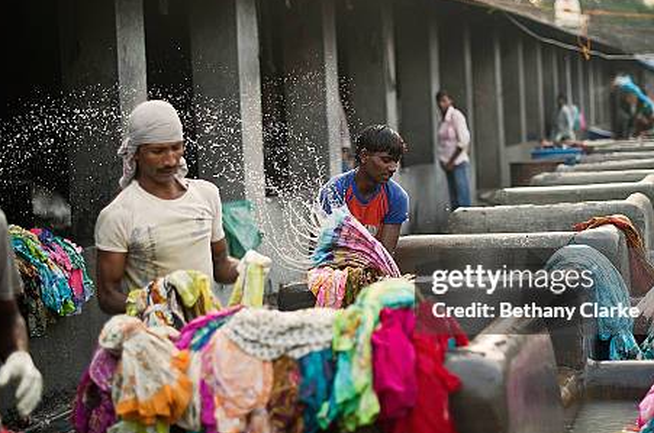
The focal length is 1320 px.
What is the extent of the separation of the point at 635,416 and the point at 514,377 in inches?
71.2

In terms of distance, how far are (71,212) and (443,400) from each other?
5.87 meters

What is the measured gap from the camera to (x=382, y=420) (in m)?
4.36

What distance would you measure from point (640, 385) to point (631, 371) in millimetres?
89

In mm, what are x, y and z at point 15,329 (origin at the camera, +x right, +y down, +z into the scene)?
(-1004, 364, 4263)

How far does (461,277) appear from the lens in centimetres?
698

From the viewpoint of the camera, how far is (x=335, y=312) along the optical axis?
4.57m

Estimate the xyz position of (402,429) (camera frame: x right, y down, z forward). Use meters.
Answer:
(0.25, 0.70, 4.32)

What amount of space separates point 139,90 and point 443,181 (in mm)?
10059

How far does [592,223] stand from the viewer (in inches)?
346

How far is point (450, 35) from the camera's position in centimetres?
2061

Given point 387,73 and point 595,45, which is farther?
point 595,45

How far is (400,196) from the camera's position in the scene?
22.6ft

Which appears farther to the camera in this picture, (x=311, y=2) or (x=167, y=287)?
(x=311, y=2)

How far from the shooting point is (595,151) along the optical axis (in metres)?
20.8

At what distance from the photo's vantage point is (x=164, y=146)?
5.30 meters

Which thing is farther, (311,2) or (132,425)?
(311,2)

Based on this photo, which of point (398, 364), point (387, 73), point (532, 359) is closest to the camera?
point (398, 364)

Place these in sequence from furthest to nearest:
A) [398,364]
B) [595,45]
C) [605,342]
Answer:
[595,45] → [605,342] → [398,364]

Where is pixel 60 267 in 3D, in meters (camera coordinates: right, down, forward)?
(-1.59, 0.30, 7.88)

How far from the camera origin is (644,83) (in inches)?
2091

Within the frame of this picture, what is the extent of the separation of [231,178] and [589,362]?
5278 mm

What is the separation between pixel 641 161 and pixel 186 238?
1087cm
